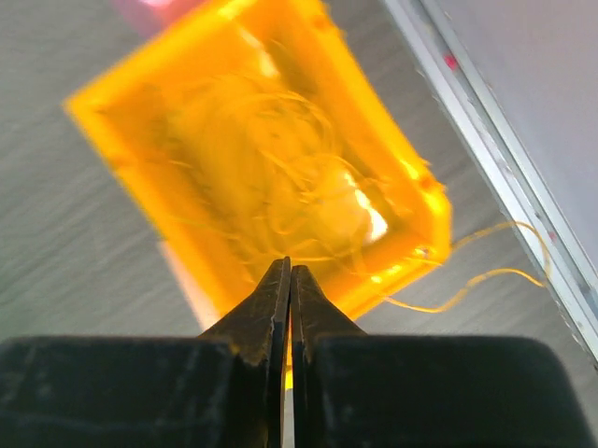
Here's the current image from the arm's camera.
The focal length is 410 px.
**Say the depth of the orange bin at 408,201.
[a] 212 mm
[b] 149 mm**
[a] 212 mm

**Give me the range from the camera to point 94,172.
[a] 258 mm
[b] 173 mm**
[a] 258 mm

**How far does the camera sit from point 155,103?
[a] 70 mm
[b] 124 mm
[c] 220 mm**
[c] 220 mm

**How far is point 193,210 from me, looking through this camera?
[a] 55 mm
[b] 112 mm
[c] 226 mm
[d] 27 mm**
[c] 226 mm

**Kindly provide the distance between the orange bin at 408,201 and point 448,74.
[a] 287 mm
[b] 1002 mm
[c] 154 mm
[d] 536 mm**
[c] 154 mm

